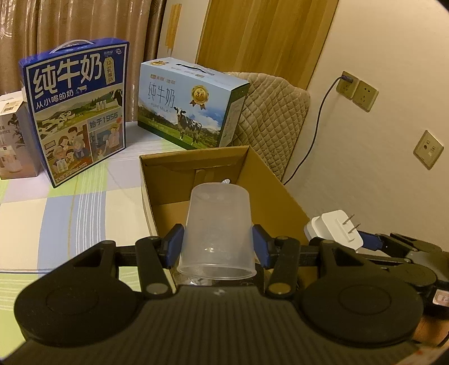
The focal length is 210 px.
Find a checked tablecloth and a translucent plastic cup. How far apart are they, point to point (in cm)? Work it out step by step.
Checked tablecloth: pixel (42, 219), depth ≈ 30.5 cm
Translucent plastic cup: pixel (217, 233), depth ≈ 12.7 cm
Offset in the image plane ≈ 36.0 cm
Depth offset = 30.5 − 12.7 = 17.8 cm
Straight-line distance = √(offset in the image plane² + depth offset²) = √(36.0² + 17.8²) = 40.2 cm
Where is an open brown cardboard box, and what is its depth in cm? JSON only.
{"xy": [283, 199], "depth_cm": 33.9}
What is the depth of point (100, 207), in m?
0.373
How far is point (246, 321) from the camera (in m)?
0.046
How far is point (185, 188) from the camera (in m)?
0.409
